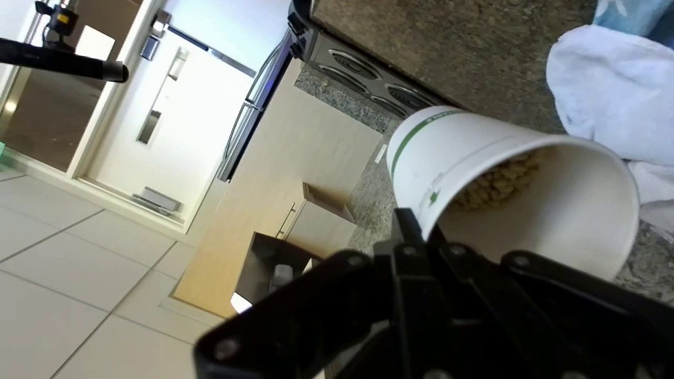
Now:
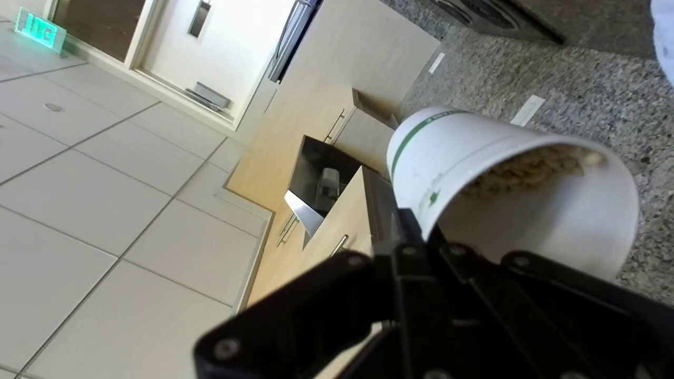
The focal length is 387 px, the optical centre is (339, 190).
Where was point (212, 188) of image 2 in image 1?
[158, 298]
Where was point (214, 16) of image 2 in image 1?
[163, 124]
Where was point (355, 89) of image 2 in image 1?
[305, 183]
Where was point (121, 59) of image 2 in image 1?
[63, 169]
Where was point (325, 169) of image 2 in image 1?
[277, 266]
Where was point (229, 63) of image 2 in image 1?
[179, 167]
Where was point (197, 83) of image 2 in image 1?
[145, 188]
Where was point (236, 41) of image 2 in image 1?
[186, 145]
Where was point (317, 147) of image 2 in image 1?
[269, 243]
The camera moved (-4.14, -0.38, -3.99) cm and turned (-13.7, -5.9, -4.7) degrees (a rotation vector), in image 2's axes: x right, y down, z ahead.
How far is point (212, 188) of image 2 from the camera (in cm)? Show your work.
Same point in image 1: (158, 298)
Lens distortion: small
Without the rotation = (158, 298) rotated by (13.7, 5.9, 4.7) degrees = (205, 188)
Shift in x = 205 - 212 = -7 px, too small to triangulate
Depth by eye ≈ 277.7 cm
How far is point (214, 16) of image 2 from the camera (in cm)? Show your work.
Same point in image 1: (163, 124)
Lens distortion: small
Without the rotation = (163, 124) rotated by (13.7, 5.9, 4.7) degrees = (208, 14)
Shift in x = 208 - 214 = -6 px, too small to triangulate
Depth by eye ≈ 363.6 cm
